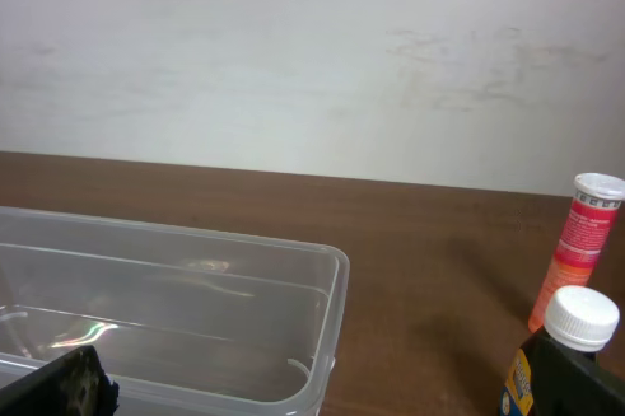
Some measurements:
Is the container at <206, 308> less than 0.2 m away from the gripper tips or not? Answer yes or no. no
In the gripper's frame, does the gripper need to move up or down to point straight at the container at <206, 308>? down
